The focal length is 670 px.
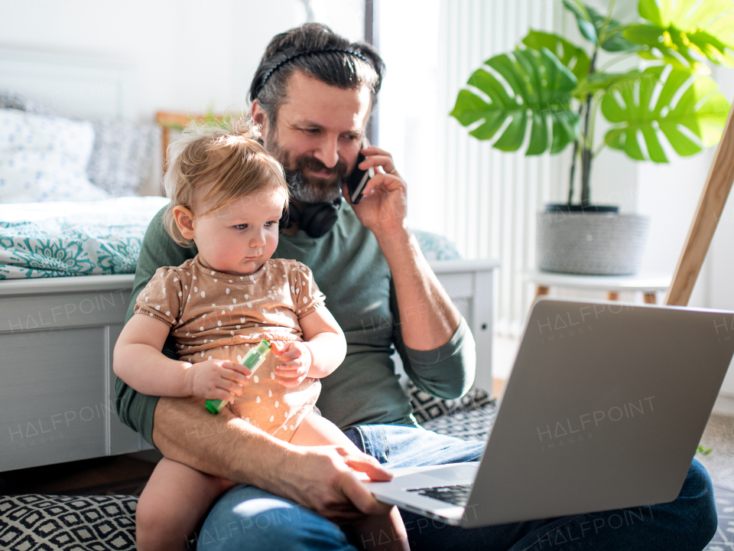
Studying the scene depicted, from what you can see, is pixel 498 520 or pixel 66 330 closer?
pixel 498 520

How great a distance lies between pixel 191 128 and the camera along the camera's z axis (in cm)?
103

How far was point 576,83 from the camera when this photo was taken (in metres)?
2.14

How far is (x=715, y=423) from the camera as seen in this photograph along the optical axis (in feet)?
7.50

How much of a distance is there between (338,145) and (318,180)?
0.08 metres

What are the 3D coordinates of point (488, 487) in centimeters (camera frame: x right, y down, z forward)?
(13, 22, 70)

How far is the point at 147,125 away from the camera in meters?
3.22

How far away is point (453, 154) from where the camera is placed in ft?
11.4

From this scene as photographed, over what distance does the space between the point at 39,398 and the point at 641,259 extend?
1.84m

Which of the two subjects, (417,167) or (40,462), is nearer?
(40,462)

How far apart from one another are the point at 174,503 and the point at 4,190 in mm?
1989

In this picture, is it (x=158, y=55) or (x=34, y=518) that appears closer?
(x=34, y=518)

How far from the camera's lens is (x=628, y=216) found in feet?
7.06

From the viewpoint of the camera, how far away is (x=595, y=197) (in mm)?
2903

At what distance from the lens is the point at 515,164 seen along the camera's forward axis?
318 centimetres

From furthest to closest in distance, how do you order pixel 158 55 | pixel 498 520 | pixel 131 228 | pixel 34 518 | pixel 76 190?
pixel 158 55, pixel 76 190, pixel 131 228, pixel 34 518, pixel 498 520

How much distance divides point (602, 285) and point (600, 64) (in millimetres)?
1178

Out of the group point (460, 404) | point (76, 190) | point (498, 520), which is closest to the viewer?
point (498, 520)

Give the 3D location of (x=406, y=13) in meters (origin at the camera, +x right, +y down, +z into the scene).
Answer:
(0.20, -1.37, 3.50)

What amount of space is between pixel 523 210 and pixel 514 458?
2585mm

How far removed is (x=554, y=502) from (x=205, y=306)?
500mm

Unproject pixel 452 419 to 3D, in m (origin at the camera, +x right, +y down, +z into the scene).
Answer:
(0.21, 0.35, 1.62)

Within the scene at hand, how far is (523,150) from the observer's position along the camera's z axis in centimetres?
313
